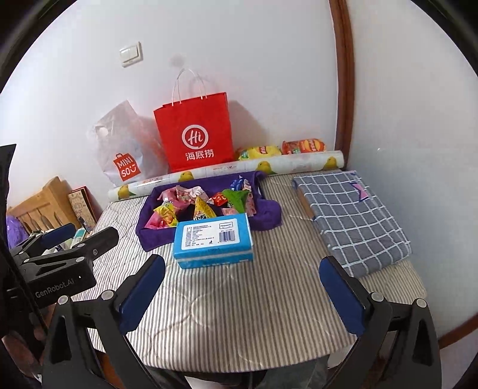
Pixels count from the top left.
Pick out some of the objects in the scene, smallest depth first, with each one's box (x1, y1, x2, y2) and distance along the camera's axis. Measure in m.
1. blue tissue box: [173, 214, 253, 269], 0.343 m
2. gray checkered cloth: [292, 171, 411, 278], 0.375 m
3. purple towel: [136, 171, 281, 252], 0.414 m
4. green snack packet: [222, 189, 249, 213], 0.428 m
5. yellow snack bag: [154, 203, 178, 227], 0.430 m
6. yellow snack bag: [193, 196, 216, 220], 0.439 m
7. pink snack packet: [221, 208, 239, 216], 0.456 m
8. pink snack packet: [243, 179, 257, 216], 0.463 m
9. white plastic bag: [87, 101, 168, 186], 0.498 m
10. pink snack packet: [176, 186, 209, 204], 0.506 m
11. red paper bag: [154, 92, 234, 172], 0.530 m
12. red paper bag: [113, 153, 141, 182], 0.543 m
13. rolled patterned sheet: [108, 151, 344, 202], 0.575 m
14. yellow snack bag: [238, 145, 282, 160], 0.641 m

